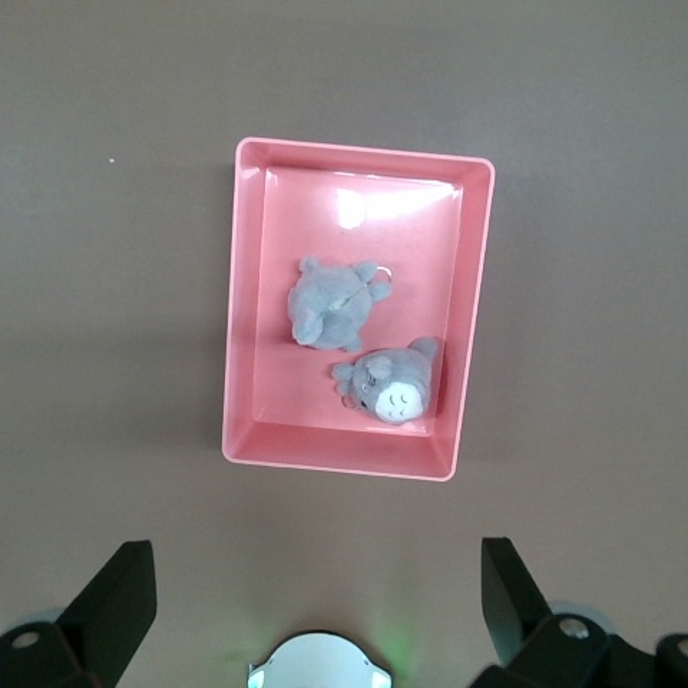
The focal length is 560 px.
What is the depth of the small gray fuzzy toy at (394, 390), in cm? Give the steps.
True size ≈ 8.0 cm
Endpoints: (383, 350), (403, 422)
Size in the image = √((403 - 383)² + (422 - 350)²) = 75 px
Distance from the camera = focal length × true size / size in the image = 560 × 8.0 / 75 = 59.7 cm
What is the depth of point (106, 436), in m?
0.672
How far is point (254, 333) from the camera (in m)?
0.641
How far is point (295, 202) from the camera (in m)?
0.615
